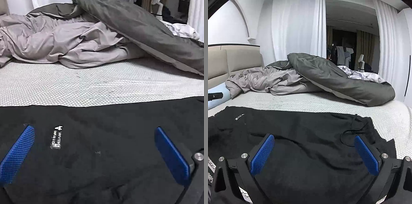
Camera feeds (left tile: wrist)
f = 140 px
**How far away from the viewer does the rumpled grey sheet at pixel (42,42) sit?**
roughly 72.1 cm

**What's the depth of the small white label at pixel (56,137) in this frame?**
roughly 38.0 cm

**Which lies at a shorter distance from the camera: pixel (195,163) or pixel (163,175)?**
pixel (195,163)

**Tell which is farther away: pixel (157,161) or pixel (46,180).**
pixel (157,161)

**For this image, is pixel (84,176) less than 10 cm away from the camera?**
nope

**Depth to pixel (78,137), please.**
roughly 39.3 cm

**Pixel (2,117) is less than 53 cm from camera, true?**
yep

